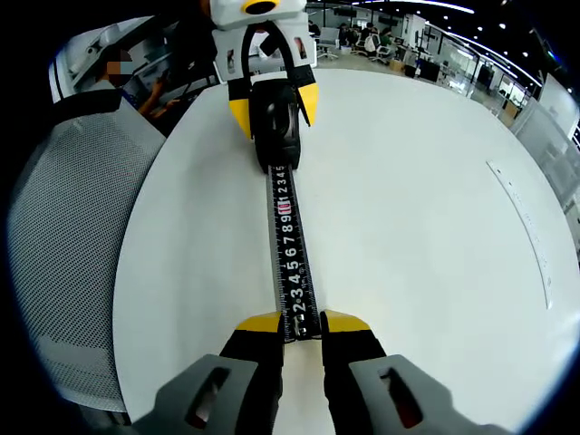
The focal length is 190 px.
the tape measure measured width	1 inch
depth to the tape measure	5 inches
